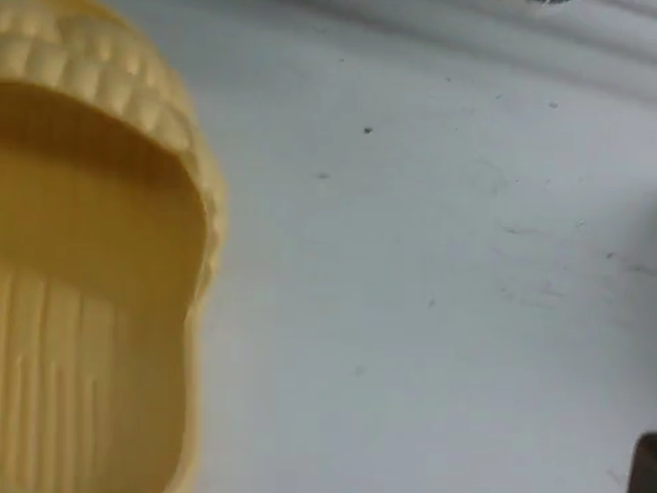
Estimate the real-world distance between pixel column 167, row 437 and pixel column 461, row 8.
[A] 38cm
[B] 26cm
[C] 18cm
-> [A] 38cm
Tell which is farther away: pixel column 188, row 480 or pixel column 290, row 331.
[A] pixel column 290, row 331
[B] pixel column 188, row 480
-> [A] pixel column 290, row 331
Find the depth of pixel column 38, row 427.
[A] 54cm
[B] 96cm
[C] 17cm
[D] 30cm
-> [D] 30cm
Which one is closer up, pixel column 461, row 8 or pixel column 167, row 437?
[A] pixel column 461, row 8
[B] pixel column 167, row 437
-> [B] pixel column 167, row 437
